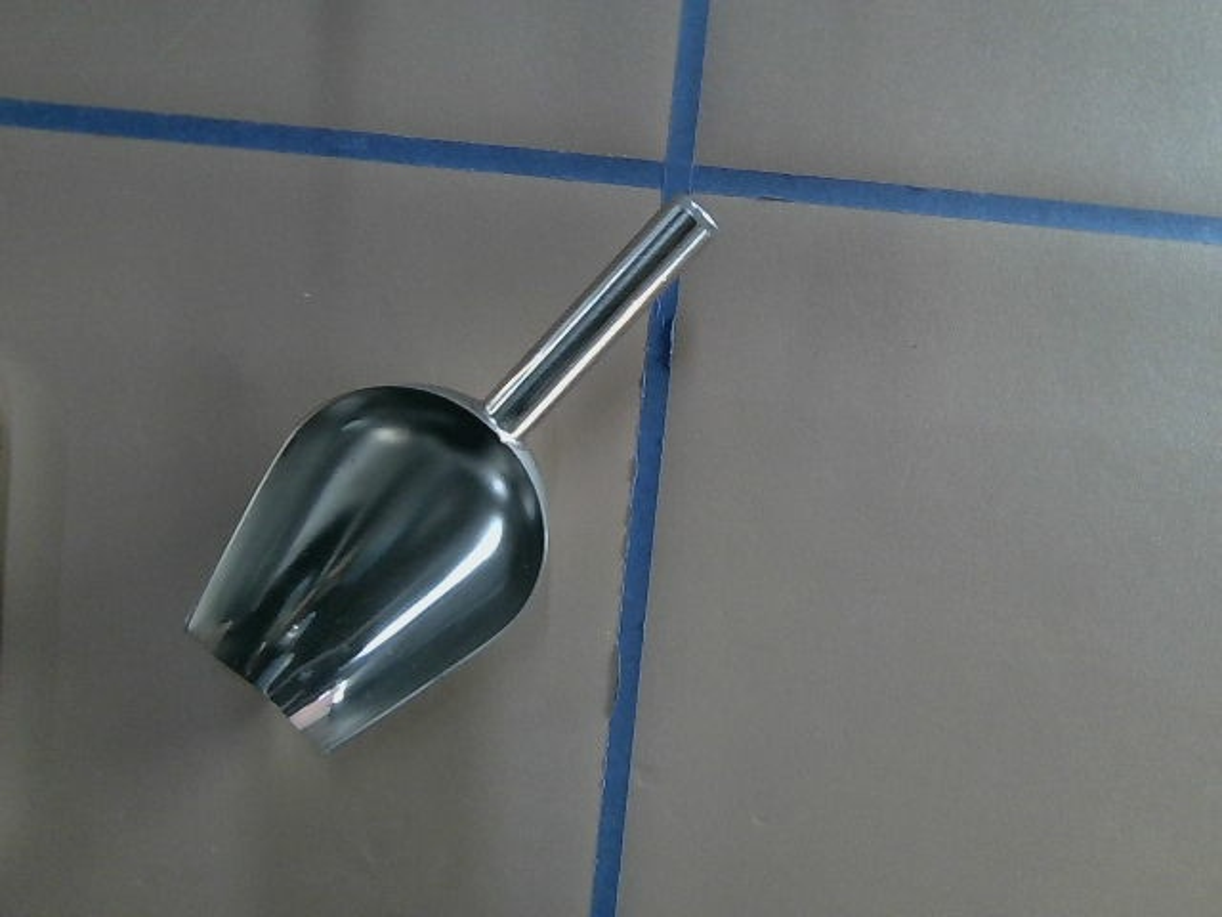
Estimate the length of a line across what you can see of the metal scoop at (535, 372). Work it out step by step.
True size: about 23.3 cm
Edge pixels: (262, 690), (684, 199)
Size in pixels = sqrt((684 - 262)^2 + (690 - 199)^2) = 647 px
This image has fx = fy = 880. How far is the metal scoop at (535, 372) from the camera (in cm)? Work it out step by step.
Distance from the camera = focal length * true size / size in pixels = 880 * 23.3 / 647 = 31.7 cm
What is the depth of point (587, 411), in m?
0.335
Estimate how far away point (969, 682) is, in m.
0.345
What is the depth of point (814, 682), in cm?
34.5
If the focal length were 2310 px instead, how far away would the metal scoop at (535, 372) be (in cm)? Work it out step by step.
Distance from the camera = focal length * true size / size in pixels = 2310 * 23.3 / 647 = 83.2 cm
